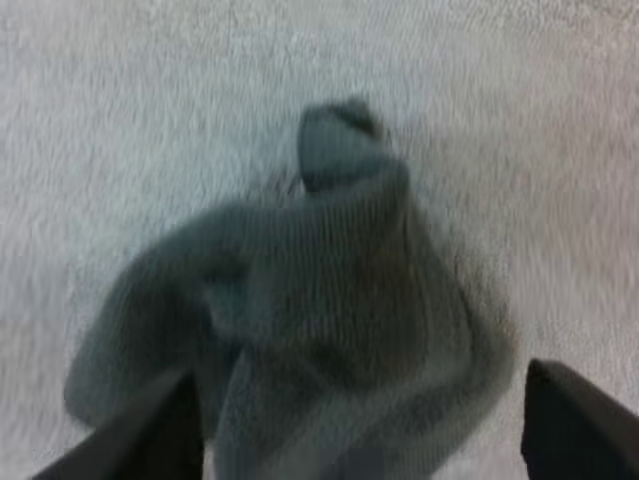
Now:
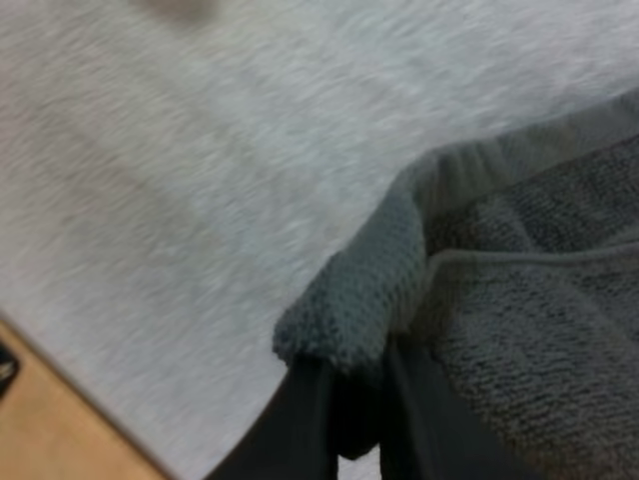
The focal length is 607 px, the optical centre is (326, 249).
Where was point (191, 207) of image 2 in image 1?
out of view
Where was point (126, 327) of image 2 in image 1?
out of view
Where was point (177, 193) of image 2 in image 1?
out of view
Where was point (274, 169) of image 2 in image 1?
out of view
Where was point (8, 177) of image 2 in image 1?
out of view
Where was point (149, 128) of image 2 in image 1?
out of view
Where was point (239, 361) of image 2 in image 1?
out of view
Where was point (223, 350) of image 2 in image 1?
out of view
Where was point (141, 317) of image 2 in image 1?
out of view
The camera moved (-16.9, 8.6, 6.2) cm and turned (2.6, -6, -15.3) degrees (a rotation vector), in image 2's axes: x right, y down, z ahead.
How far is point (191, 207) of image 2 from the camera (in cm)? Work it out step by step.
Same point in image 1: out of view, so can't triangulate
Depth ≈ 30.2 cm
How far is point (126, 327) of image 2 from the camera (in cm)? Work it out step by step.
Same point in image 1: out of view, so can't triangulate
Depth ≈ 31.0 cm
